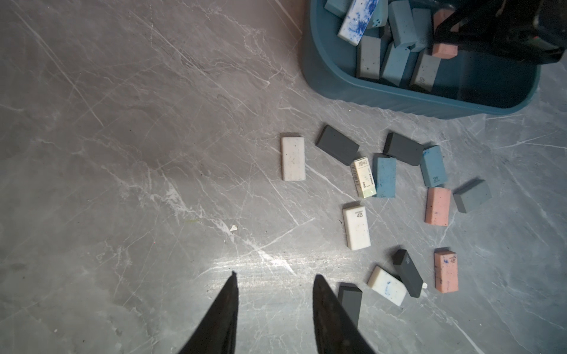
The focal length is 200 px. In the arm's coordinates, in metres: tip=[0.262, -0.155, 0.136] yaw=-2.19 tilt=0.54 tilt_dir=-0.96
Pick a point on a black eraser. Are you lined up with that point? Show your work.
Black eraser: at (349, 299)
Going straight down, the gripper lands at: (255, 227)
Offset right in the image ≈ 0.105 m
Offset up in the image ≈ -0.078 m
Image right, in the arm's axes = (cos(yaw), sin(yaw)) = (cos(-2.19), sin(-2.19)) = (-0.580, -0.814)
Image up, in the arm's axes = (-sin(yaw), cos(yaw)) = (0.814, -0.580)
Move = offset right × image right + offset up × image up = 0.105 × (-0.580, -0.814) + (-0.078) × (0.814, -0.580) = (-0.124, -0.040) m
New position = tip + move = (0.262, -0.155) + (-0.124, -0.040) = (0.138, -0.195) m
Length of the move = √((-0.124)² + (-0.040)²) = 0.130 m
Lined up (within 0.02 m)? 0.130 ≥ 0.02, so no
